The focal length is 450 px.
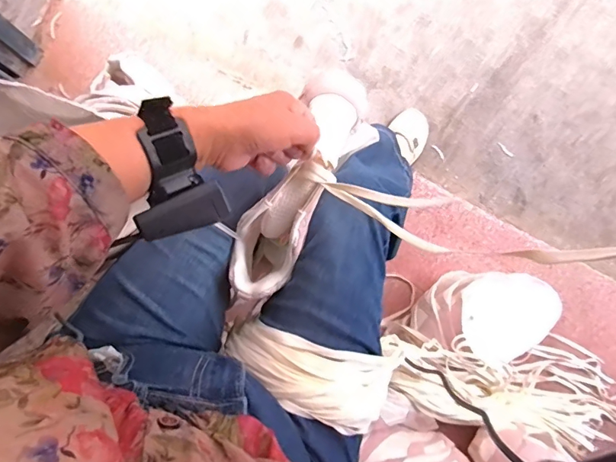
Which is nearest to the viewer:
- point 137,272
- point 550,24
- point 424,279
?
point 137,272

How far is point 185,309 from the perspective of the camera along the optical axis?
47.0cm

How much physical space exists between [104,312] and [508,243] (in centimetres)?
78.6

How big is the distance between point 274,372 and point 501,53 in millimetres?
907

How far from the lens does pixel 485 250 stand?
0.924 metres

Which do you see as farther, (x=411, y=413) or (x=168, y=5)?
(x=168, y=5)

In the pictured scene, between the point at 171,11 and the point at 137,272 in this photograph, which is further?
the point at 171,11

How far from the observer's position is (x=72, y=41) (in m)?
0.955

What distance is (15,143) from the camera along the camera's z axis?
270mm

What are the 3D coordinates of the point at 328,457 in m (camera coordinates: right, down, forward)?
(0.020, 0.219, 0.437)

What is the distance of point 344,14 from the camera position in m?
1.005

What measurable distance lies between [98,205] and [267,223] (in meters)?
0.187

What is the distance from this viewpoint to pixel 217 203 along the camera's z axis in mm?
355

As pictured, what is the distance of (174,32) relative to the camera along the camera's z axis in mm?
976

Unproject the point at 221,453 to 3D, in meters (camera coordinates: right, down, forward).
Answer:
(-0.056, 0.144, 0.291)

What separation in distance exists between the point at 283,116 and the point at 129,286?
0.772 feet

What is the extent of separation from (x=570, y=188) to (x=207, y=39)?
2.779 ft

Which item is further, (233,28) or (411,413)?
(233,28)

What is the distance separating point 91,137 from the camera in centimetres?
29.3

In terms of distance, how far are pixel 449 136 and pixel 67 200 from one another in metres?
0.848

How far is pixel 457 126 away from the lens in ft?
3.200

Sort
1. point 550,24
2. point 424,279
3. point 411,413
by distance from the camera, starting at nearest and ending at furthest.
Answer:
point 411,413 → point 424,279 → point 550,24

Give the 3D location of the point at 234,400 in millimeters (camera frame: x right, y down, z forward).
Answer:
(-59, 137, 363)
